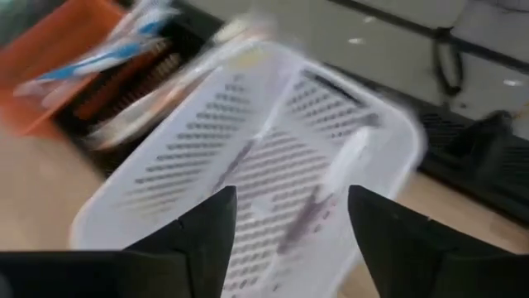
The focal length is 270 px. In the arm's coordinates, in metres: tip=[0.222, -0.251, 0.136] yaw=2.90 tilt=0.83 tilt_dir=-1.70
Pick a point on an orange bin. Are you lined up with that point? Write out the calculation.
Orange bin: pixel (72, 30)
Where the gripper would land if it went straight down: (296, 239)
Offset right in the picture ≈ -0.245 m
Offset up in the picture ≈ 0.228 m
Picture right, in the arm's axes = (cos(yaw), sin(yaw)) = (cos(2.90), sin(2.90)) = (-0.971, 0.239)
Picture up, in the arm's axes = (-sin(yaw), cos(yaw)) = (-0.239, -0.971)
Move = offset right × picture right + offset up × picture up = -0.245 × (-0.971, 0.239) + 0.228 × (-0.239, -0.971) = (0.183, -0.280) m
Goal = tip + move = (0.222, -0.251) + (0.183, -0.280) = (0.405, -0.531) m
Distance to move = √(0.183² + (-0.280)²) = 0.334 m
Lined up (within 0.02 m)? 0.334 ≥ 0.02, so no
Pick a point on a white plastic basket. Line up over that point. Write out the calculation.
White plastic basket: pixel (164, 180)
Where the gripper would land if it went straight down: (296, 239)
Offset right in the picture ≈ -0.103 m
Offset up in the picture ≈ 0.041 m
Picture right, in the arm's axes = (cos(yaw), sin(yaw)) = (cos(2.90), sin(2.90)) = (-0.971, 0.239)
Picture up, in the arm's axes = (-sin(yaw), cos(yaw)) = (-0.239, -0.971)
Move = offset right × picture right + offset up × picture up = -0.103 × (-0.971, 0.239) + 0.041 × (-0.239, -0.971) = (0.090, -0.064) m
Goal = tip + move = (0.222, -0.251) + (0.090, -0.064) = (0.312, -0.315) m
Distance to move = √(0.090² + (-0.064)²) = 0.110 m
Lined up to begin with (within 0.02 m)? 0.110 ≥ 0.02, so no
